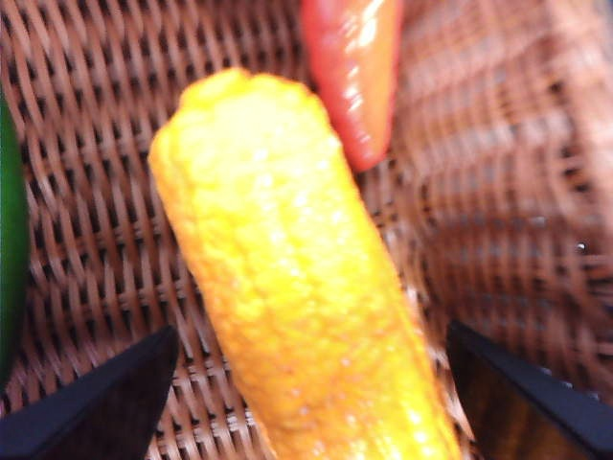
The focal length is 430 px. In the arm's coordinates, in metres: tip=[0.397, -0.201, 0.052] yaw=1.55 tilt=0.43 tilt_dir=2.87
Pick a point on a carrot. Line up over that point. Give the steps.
Carrot: at (355, 67)
Going straight down, the gripper lands at: (317, 335)
Gap right in the image ≈ 0.010 m
Gap up in the image ≈ 0.072 m
Image right, in the arm's axes = (cos(yaw), sin(yaw)) = (cos(1.55), sin(1.55)) = (0.021, 1.000)
Image up, in the arm's axes = (-sin(yaw), cos(yaw)) = (-1.000, 0.021)
Move = gap right × image right + gap up × image up = 0.010 × (0.021, 1.000) + 0.072 × (-1.000, 0.021) = (-0.072, 0.012) m
Goal = tip + move = (0.397, -0.201) + (-0.072, 0.012) = (0.325, -0.189) m
Distance to move = √((-0.072)² + 0.012²) = 0.073 m
Already lined up (within 0.02 m)? 0.073 ≥ 0.02, so no
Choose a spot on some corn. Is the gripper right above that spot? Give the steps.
Corn: at (296, 288)
Going straight down, the gripper lands at: (317, 335)
Gap right in the image ≈ -0.007 m
Gap up in the image ≈ 0.016 m
Image right, in the arm's axes = (cos(yaw), sin(yaw)) = (cos(1.55), sin(1.55)) = (0.021, 1.000)
Image up, in the arm's axes = (-sin(yaw), cos(yaw)) = (-1.000, 0.021)
Move = gap right × image right + gap up × image up = -0.007 × (0.021, 1.000) + 0.016 × (-1.000, 0.021) = (-0.016, -0.007) m
Goal = tip + move = (0.397, -0.201) + (-0.016, -0.007) = (0.381, -0.208) m
Distance to move = √((-0.016)² + (-0.007)²) = 0.017 m
Lined up (within 0.02 m)? 0.017 < 0.02, so yes
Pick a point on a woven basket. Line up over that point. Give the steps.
Woven basket: at (478, 193)
Going straight down, the gripper lands at: (317, 335)
Gap right in the image ≈ 0.042 m
Gap up in the image ≈ 0.039 m
Image right, in the arm's axes = (cos(yaw), sin(yaw)) = (cos(1.55), sin(1.55)) = (0.021, 1.000)
Image up, in the arm's axes = (-sin(yaw), cos(yaw)) = (-1.000, 0.021)
Move = gap right × image right + gap up × image up = 0.042 × (0.021, 1.000) + 0.039 × (-1.000, 0.021) = (-0.038, 0.043) m
Goal = tip + move = (0.397, -0.201) + (-0.038, 0.043) = (0.359, -0.158) m
Distance to move = √((-0.038)² + 0.043²) = 0.057 m
Already lined up (within 0.02 m)? 0.057 ≥ 0.02, so no
